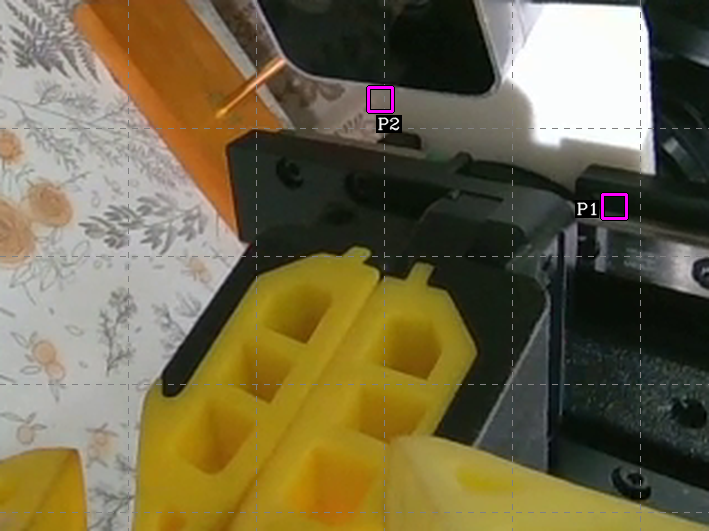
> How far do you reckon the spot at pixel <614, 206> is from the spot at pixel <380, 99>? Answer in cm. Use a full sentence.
distance from the spot at pixel <614, 206> to the spot at pixel <380, 99> is roughly 4.9 cm
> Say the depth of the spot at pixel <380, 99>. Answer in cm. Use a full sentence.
The z-distance from the camera to the spot at pixel <380, 99> is 17.5 cm.
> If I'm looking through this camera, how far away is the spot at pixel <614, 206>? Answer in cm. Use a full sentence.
The spot at pixel <614, 206> has a depth from the camera of 15.4 cm.
